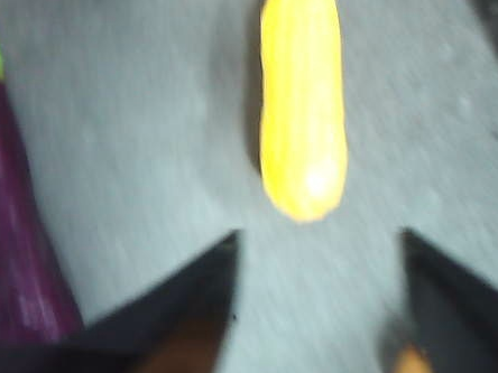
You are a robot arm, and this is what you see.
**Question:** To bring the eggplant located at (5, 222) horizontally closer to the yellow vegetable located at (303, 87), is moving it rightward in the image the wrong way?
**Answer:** No

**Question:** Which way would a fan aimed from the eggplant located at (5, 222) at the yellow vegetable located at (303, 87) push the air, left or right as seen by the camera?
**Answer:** Right

